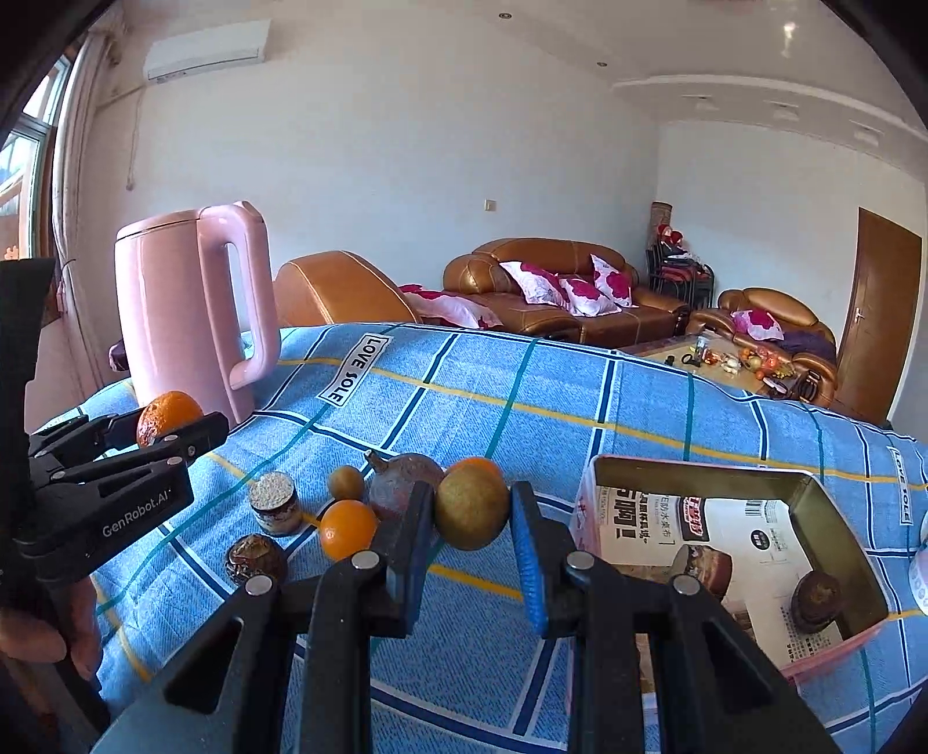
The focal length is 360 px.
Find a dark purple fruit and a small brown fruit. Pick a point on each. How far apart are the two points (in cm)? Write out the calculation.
Dark purple fruit: at (394, 477), depth ~ 19.2 cm
Small brown fruit: at (471, 501), depth ~ 10.9 cm
Offset in the image plane ~ 4.3 cm
Depth offset = 19.2 - 10.9 = 8.3 cm
Total distance = sqrt(offset in the image plane**2 + depth offset**2) = sqrt(4.3**2 + 8.3**2) = 9.3 cm
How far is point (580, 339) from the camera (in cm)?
201.7
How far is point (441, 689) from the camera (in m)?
0.116
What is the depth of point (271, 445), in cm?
26.8
